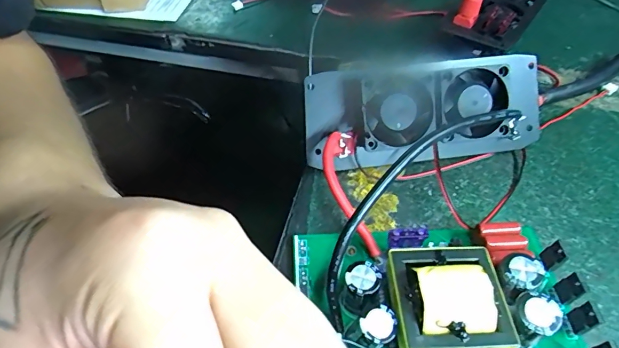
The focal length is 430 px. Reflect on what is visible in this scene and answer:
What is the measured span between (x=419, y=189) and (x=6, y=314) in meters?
0.204

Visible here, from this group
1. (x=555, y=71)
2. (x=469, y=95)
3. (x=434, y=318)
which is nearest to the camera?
(x=434, y=318)

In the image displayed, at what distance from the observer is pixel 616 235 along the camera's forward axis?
0.761 feet

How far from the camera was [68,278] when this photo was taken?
100 mm

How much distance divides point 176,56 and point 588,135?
0.352m

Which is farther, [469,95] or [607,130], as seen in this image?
[607,130]

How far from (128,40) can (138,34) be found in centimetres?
1.3

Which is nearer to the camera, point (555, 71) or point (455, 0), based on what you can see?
point (555, 71)

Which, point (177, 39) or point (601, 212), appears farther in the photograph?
point (177, 39)

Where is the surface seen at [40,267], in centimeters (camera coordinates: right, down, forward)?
(-6.7, 2.3, 10.7)

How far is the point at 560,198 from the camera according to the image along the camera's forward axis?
247 millimetres

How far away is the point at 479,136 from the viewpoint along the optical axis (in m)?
0.242

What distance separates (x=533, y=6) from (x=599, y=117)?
0.113 metres

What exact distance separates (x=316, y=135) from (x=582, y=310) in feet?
0.509

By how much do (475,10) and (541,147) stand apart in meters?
0.118

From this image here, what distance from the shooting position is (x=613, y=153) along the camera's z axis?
0.883 ft

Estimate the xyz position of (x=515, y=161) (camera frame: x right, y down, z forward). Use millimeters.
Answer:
(128, -8, 265)

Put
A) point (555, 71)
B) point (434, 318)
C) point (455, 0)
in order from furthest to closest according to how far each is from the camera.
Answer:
point (455, 0), point (555, 71), point (434, 318)

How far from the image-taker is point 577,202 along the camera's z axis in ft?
0.805

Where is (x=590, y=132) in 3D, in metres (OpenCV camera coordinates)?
(0.186, -0.027, 0.283)

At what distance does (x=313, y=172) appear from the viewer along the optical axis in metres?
0.257

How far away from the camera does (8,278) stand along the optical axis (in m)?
0.111

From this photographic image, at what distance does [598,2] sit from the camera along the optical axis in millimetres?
401
